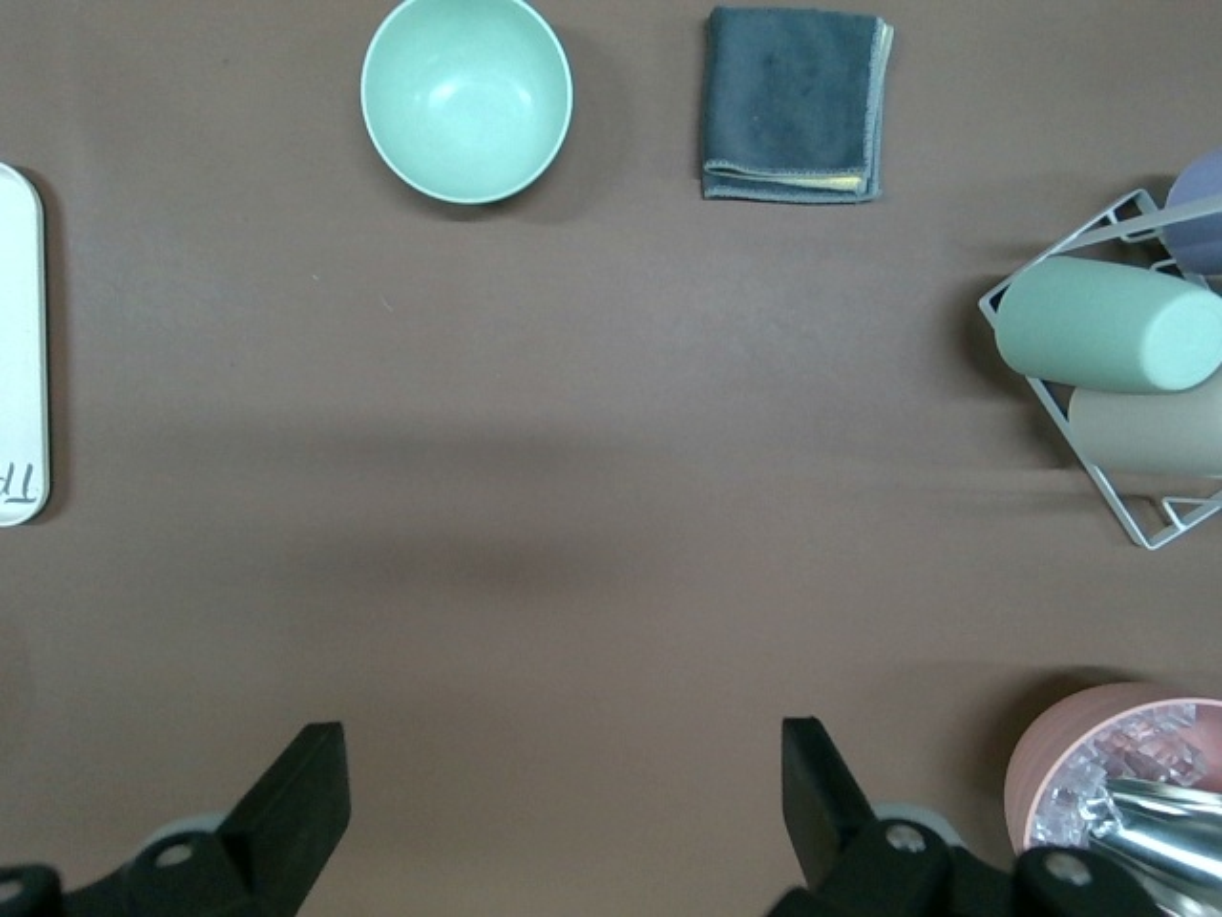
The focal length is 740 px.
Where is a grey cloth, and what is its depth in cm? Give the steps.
Position in the image: (795, 104)
Endpoints: (701, 100), (882, 112)
Apparent size = sqrt((882 - 701)^2 + (112 - 100)^2) = 181 px
True size: about 12.5 cm
Distance = focal length * true size / apparent size = 740 * 12.5 / 181 = 51.1 cm
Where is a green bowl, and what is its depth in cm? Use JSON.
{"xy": [466, 96], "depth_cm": 51.0}
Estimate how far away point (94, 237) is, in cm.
53.5
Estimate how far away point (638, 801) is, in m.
0.581
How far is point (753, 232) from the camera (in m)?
0.527
